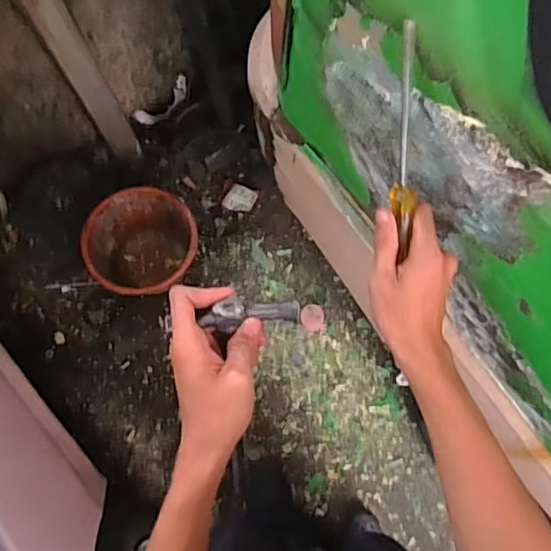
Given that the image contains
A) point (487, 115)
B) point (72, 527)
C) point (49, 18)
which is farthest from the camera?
point (49, 18)

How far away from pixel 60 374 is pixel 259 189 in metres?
0.74

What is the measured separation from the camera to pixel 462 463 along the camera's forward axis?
0.45 meters

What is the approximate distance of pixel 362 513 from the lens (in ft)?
4.41

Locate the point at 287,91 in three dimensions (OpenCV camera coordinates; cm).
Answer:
(1.4, -22.5, 67.3)

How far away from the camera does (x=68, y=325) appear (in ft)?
4.87

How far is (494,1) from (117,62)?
4.056 ft

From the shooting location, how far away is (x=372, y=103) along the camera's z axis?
0.51m

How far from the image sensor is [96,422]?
1424mm

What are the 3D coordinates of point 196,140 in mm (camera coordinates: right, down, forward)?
(-213, -365, 1493)

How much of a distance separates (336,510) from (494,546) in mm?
1003

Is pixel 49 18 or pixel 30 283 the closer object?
pixel 49 18

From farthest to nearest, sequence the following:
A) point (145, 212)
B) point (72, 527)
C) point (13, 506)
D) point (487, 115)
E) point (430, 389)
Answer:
point (145, 212), point (72, 527), point (13, 506), point (430, 389), point (487, 115)

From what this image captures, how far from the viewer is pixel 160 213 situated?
1.51 meters

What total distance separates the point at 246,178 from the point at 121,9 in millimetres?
536

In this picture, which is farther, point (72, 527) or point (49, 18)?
point (49, 18)

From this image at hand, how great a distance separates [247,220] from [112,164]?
1.412 feet

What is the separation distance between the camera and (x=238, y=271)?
60.47 inches

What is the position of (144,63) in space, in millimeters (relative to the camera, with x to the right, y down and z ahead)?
(-345, -556, 1454)

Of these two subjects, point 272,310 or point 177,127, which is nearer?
point 272,310

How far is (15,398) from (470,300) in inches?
30.74

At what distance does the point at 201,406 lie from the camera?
1.325 feet

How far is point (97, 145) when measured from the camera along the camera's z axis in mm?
1566
